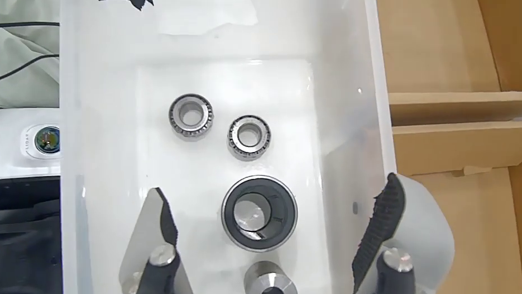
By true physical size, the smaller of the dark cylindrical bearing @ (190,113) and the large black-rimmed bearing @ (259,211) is the dark cylindrical bearing.
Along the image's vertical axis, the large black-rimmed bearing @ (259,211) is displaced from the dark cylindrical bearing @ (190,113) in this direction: down.
